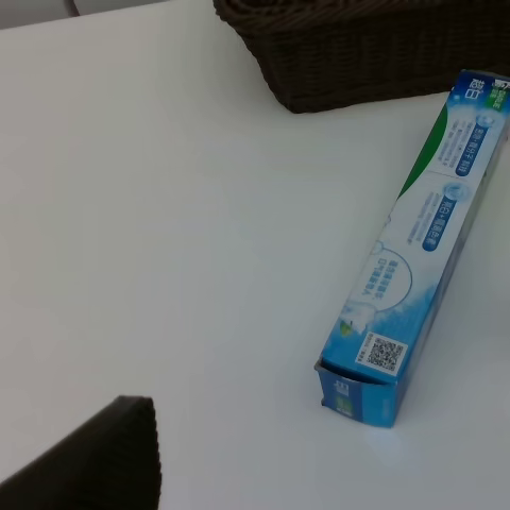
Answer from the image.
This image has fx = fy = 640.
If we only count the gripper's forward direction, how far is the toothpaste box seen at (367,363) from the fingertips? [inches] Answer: About 6.5 inches
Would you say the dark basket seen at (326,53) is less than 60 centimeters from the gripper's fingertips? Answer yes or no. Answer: Yes
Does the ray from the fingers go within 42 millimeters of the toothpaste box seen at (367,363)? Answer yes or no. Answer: No
